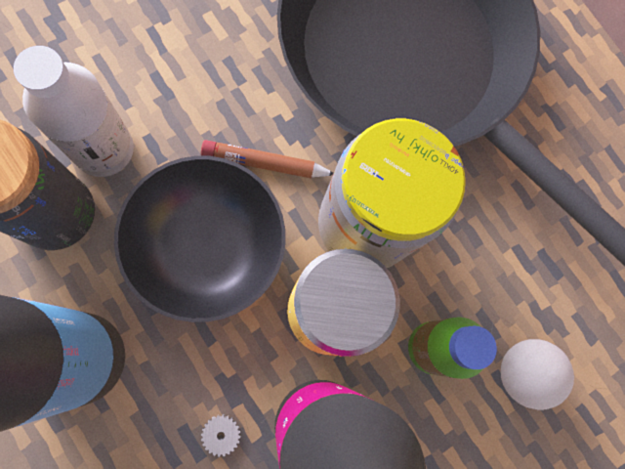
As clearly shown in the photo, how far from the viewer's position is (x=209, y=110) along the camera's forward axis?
1.717ft

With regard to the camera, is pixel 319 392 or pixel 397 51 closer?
pixel 319 392

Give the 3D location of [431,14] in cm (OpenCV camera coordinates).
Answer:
(11.7, -21.6, 55.8)

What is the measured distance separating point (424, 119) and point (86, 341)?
13.77 inches

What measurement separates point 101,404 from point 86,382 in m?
0.098

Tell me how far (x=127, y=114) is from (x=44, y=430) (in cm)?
27.7

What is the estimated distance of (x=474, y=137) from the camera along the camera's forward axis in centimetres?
49.1

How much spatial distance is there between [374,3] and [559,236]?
285mm

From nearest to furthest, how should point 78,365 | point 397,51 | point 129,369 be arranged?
point 78,365
point 129,369
point 397,51

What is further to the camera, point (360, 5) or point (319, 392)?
point (360, 5)

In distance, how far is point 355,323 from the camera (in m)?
0.386

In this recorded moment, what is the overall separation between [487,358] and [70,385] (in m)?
0.276

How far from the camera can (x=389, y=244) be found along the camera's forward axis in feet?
1.254

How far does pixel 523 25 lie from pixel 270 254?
318mm

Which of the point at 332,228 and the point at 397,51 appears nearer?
the point at 332,228

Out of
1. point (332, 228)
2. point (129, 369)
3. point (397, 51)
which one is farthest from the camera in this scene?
point (397, 51)

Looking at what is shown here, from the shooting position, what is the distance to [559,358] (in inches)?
17.80

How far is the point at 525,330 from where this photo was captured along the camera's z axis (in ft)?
1.666

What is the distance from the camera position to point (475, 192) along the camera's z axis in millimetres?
529

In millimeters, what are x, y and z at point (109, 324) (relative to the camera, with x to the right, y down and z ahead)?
(-167, 74, 468)

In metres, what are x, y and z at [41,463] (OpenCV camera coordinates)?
(-0.216, 0.183, 0.453)

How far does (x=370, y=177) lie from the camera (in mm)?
371

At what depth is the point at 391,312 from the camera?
15.35 inches
